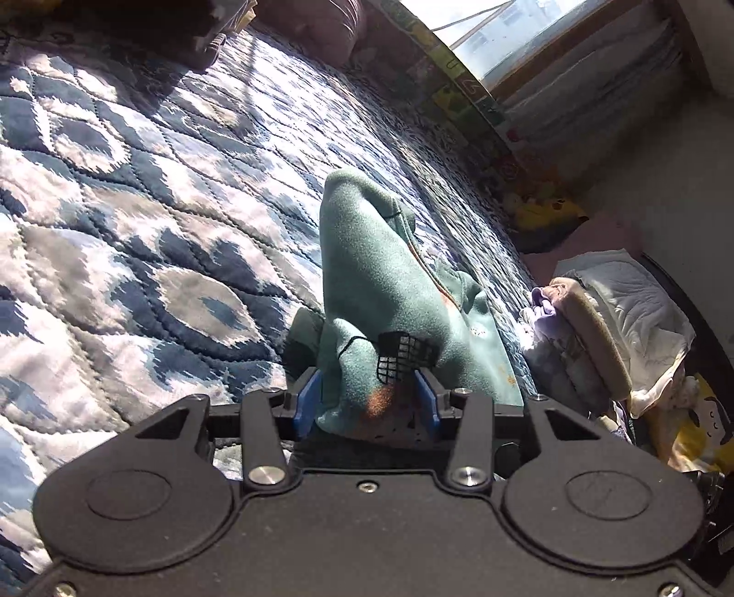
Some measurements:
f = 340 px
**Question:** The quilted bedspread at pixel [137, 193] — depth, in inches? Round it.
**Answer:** roughly 6 inches

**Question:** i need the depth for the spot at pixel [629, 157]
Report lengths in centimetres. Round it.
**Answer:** roughly 151 centimetres

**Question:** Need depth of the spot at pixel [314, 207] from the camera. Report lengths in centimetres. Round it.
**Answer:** roughly 30 centimetres

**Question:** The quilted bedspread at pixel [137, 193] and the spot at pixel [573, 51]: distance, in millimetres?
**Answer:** roughly 2031 millimetres

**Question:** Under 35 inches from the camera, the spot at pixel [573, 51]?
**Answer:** no

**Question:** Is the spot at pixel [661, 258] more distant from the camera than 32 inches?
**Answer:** yes

